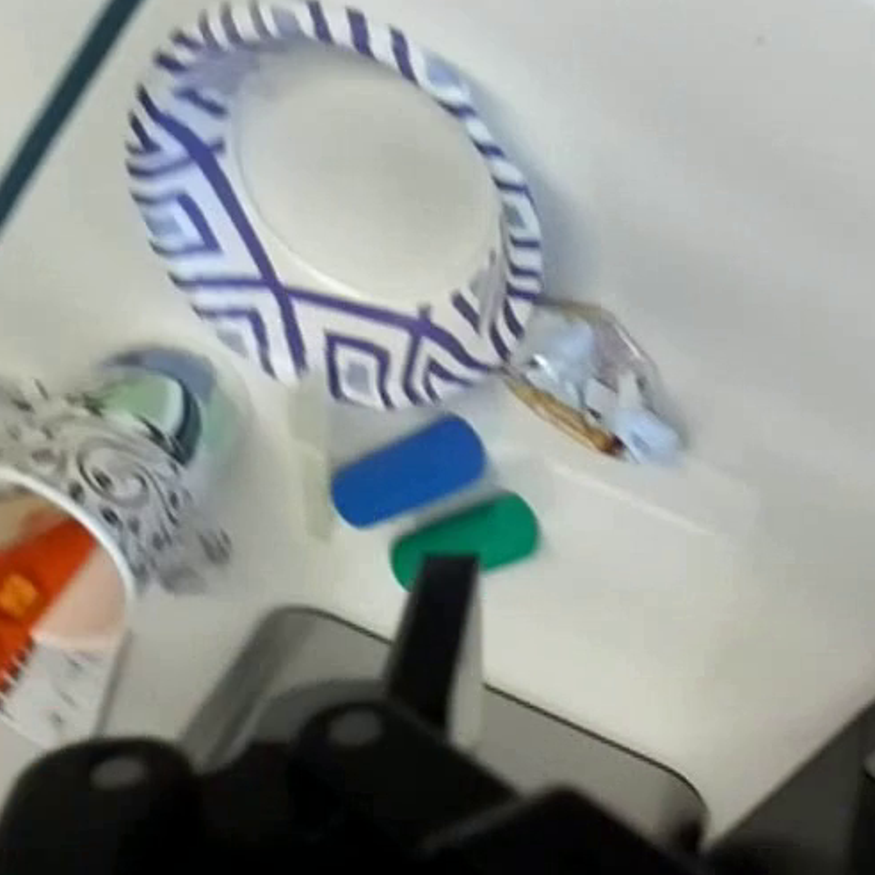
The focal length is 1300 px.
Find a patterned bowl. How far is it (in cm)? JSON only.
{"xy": [331, 194], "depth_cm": 43.7}
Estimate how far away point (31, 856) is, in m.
0.10
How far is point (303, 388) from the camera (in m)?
0.48
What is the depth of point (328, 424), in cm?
49.3
